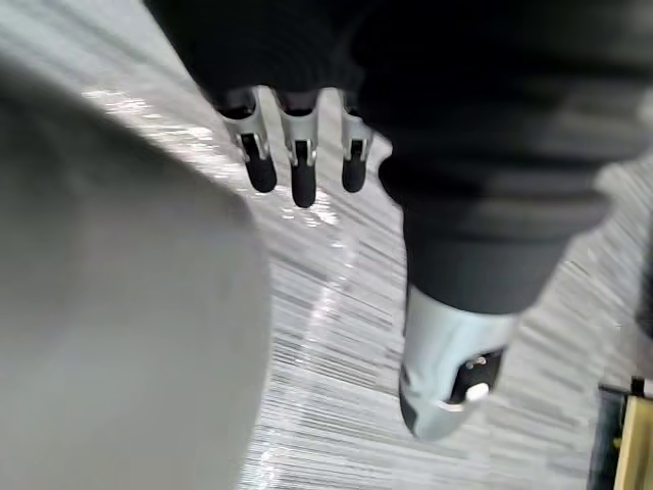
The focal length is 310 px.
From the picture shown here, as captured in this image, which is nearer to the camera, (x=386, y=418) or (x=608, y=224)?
(x=386, y=418)

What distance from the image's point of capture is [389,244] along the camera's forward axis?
0.666 m

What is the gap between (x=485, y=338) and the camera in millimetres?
69

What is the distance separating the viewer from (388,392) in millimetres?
645

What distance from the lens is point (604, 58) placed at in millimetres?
44

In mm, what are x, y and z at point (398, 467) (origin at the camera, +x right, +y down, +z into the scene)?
(132, 450, 648)

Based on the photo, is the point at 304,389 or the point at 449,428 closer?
the point at 449,428

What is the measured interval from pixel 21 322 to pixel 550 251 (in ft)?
0.706

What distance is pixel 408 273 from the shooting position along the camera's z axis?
0.073 metres

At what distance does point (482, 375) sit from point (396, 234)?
2.016 ft

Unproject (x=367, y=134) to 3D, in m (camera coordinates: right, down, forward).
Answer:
(0.015, -0.054, 0.142)

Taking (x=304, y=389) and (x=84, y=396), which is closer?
(x=84, y=396)

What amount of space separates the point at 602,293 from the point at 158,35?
1.482m

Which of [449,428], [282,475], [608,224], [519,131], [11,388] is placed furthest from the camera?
[608,224]

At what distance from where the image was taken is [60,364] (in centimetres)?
15.6

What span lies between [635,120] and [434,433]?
0.270 feet

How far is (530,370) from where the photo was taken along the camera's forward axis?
88.5 cm

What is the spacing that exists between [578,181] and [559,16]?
2.6 centimetres

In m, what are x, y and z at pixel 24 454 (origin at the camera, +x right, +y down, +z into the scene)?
(-0.152, 0.099, 0.147)

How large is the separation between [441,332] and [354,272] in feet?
1.805

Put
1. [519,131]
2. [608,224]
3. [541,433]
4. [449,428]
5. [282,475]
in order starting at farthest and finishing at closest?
1. [608,224]
2. [541,433]
3. [282,475]
4. [449,428]
5. [519,131]

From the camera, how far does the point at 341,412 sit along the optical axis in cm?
58.9

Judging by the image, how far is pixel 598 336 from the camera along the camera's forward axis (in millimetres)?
1093
